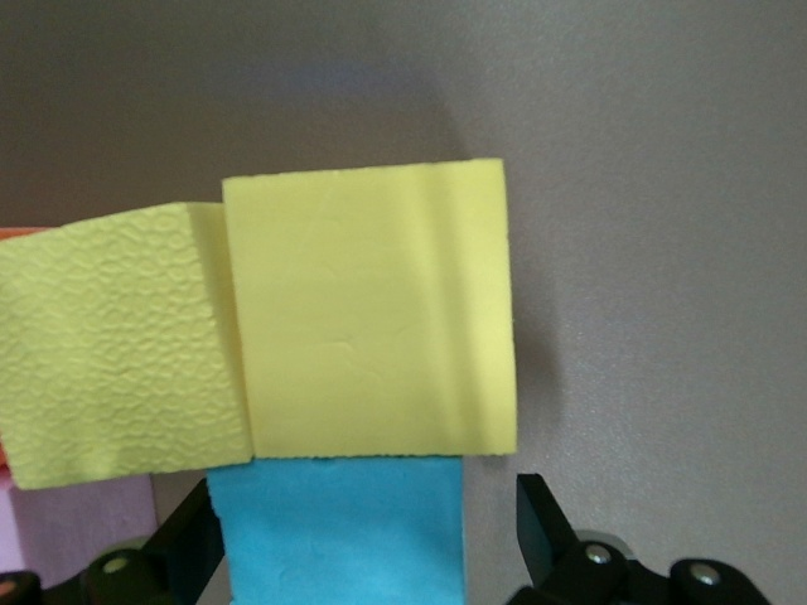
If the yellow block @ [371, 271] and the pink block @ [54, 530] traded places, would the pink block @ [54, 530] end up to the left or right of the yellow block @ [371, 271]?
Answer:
right
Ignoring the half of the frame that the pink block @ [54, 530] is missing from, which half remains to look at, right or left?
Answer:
left
